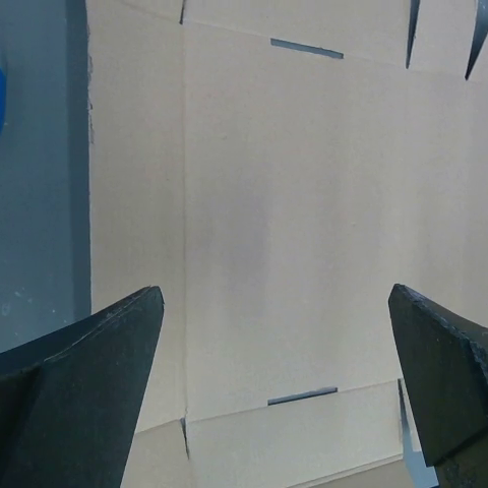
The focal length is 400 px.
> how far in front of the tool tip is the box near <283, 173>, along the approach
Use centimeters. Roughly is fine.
14 cm ahead.
